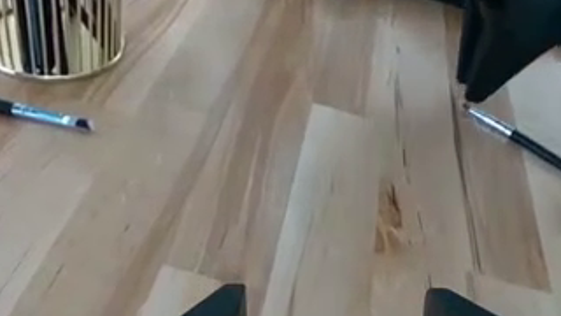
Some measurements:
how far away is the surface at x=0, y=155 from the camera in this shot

Approx. 0.261 m

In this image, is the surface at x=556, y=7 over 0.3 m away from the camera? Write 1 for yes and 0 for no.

0

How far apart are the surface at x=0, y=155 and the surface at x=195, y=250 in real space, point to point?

Approx. 0.101 m

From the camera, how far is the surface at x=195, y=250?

Approx. 0.241 m

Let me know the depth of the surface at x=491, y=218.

Approx. 0.297 m

